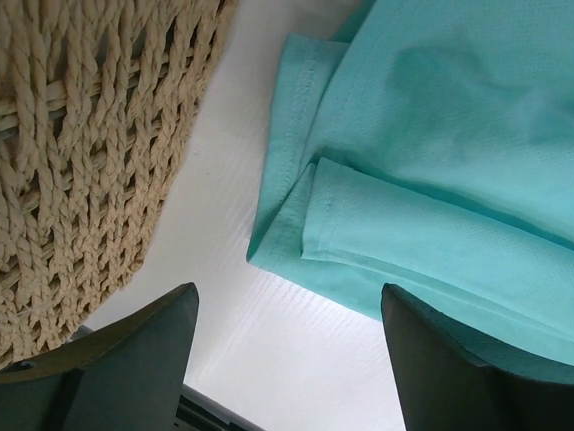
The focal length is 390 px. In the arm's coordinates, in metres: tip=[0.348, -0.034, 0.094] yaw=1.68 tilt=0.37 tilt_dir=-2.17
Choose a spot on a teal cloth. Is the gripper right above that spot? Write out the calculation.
Teal cloth: at (437, 162)
Spot straight below the gripper: (314, 210)
Error right in the picture ≈ 0.054 m
Error up in the picture ≈ 0.030 m
Picture right, in the arm's axes = (cos(yaw), sin(yaw)) = (cos(1.68), sin(1.68)) = (-0.109, 0.994)
Picture up, in the arm's axes = (-sin(yaw), cos(yaw)) = (-0.994, -0.109)
Move = error right × picture right + error up × picture up = 0.054 × (-0.109, 0.994) + 0.030 × (-0.994, -0.109) = (-0.036, 0.050) m
Target = tip + move = (0.348, -0.034) + (-0.036, 0.050) = (0.312, 0.016) m
Length of the move = √((-0.036)² + 0.050²) = 0.062 m
Lined up (within 0.02 m)? 0.062 ≥ 0.02, so no
